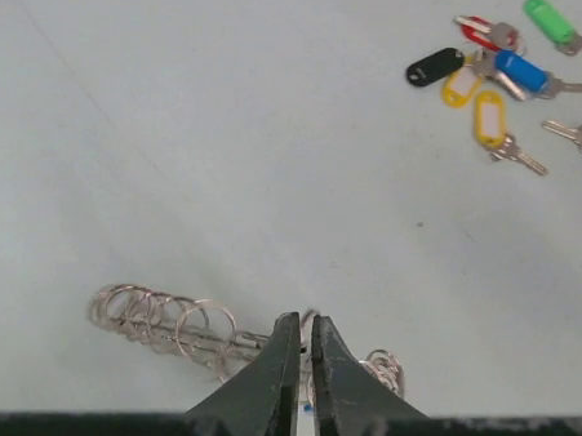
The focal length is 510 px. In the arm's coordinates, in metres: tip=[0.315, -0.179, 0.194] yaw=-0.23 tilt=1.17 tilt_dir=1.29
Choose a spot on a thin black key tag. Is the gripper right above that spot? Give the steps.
Thin black key tag: pixel (436, 66)
Going straight down, the gripper lands at: (271, 372)
Gap right in the picture ≈ 0.121 m
Gap up in the picture ≈ 0.230 m
Picture right, in the arm's axes = (cos(yaw), sin(yaw)) = (cos(-0.23), sin(-0.23)) = (0.974, -0.228)
Picture up, in the arm's axes = (-sin(yaw), cos(yaw)) = (0.228, 0.974)
Move = gap right × picture right + gap up × picture up = 0.121 × (0.974, -0.228) + 0.230 × (0.228, 0.974) = (0.170, 0.196) m
Target = tip + move = (0.315, -0.179) + (0.170, 0.196) = (0.485, 0.017) m
Distance to move = √(0.170² + 0.196²) = 0.259 m
Lined up (within 0.02 m)? 0.259 ≥ 0.02, so no
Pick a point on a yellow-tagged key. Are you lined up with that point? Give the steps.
Yellow-tagged key: pixel (491, 121)
Going straight down, the gripper lands at: (271, 372)
Gap right in the picture ≈ 0.163 m
Gap up in the picture ≈ 0.187 m
Picture right, in the arm's axes = (cos(yaw), sin(yaw)) = (cos(-0.23), sin(-0.23)) = (0.974, -0.228)
Picture up, in the arm's axes = (-sin(yaw), cos(yaw)) = (0.228, 0.974)
Move = gap right × picture right + gap up × picture up = 0.163 × (0.974, -0.228) + 0.187 × (0.228, 0.974) = (0.201, 0.145) m
Target = tip + move = (0.315, -0.179) + (0.201, 0.145) = (0.516, -0.034) m
Distance to move = √(0.201² + 0.145²) = 0.248 m
Lined up (within 0.02 m)? 0.248 ≥ 0.02, so no
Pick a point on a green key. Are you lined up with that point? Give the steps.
Green key: pixel (540, 8)
Going straight down, the gripper lands at: (271, 372)
Gap right in the picture ≈ 0.217 m
Gap up in the picture ≈ 0.297 m
Picture right, in the arm's axes = (cos(yaw), sin(yaw)) = (cos(-0.23), sin(-0.23)) = (0.974, -0.228)
Picture up, in the arm's axes = (-sin(yaw), cos(yaw)) = (0.228, 0.974)
Move = gap right × picture right + gap up × picture up = 0.217 × (0.974, -0.228) + 0.297 × (0.228, 0.974) = (0.279, 0.240) m
Target = tip + move = (0.315, -0.179) + (0.279, 0.240) = (0.594, 0.061) m
Distance to move = √(0.279² + 0.240²) = 0.368 m
Lined up (within 0.02 m)? 0.368 ≥ 0.02, so no
